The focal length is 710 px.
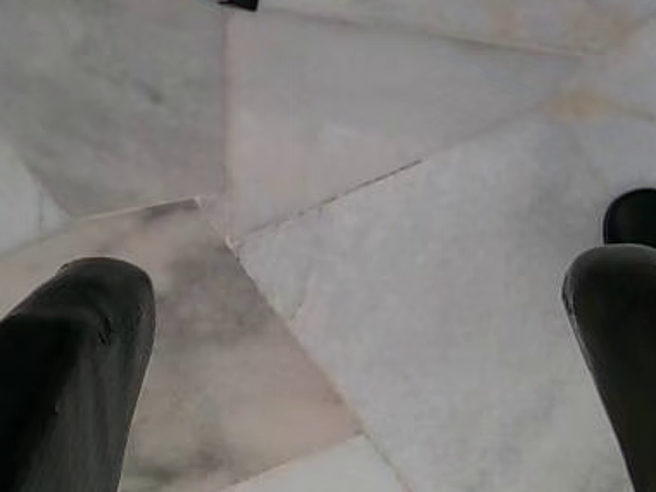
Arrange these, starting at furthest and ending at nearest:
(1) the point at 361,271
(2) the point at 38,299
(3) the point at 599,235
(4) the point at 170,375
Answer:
(4) the point at 170,375, (1) the point at 361,271, (3) the point at 599,235, (2) the point at 38,299

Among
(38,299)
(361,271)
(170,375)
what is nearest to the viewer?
(38,299)

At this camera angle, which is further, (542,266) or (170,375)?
(170,375)

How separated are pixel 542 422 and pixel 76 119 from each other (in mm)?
555

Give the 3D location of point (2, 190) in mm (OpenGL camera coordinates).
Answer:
(-366, 62, -791)

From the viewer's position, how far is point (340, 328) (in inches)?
26.67

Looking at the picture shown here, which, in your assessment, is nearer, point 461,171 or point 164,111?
point 461,171

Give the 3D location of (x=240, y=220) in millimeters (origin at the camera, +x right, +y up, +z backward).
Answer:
(-86, 25, -699)

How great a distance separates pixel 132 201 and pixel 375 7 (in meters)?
0.31

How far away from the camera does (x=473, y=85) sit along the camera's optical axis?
625 mm

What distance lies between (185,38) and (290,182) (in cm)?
17.9

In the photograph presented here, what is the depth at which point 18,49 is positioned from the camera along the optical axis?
76.4 cm

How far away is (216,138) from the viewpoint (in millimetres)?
698

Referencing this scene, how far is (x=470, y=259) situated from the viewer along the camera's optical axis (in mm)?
637

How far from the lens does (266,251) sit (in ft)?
2.27

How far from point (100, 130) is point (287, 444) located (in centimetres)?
37.7

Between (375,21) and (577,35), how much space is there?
0.18 m

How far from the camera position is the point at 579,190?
60.9 cm

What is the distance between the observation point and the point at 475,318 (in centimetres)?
64.0

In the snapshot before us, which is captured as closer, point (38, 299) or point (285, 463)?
point (38, 299)

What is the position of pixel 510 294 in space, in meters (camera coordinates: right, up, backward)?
(0.163, -0.043, -0.629)

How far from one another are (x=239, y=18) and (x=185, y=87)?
0.09 m

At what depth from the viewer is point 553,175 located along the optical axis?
614 millimetres
